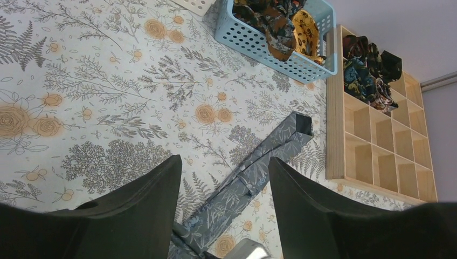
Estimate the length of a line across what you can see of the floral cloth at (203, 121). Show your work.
Actual span ≈ 37.1 cm
Opposite edges: (203, 17), (203, 202)
Span in pixels = 202 - 17 = 185 px
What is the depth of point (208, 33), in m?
0.483
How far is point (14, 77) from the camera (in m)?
0.307
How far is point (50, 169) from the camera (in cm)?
30.4
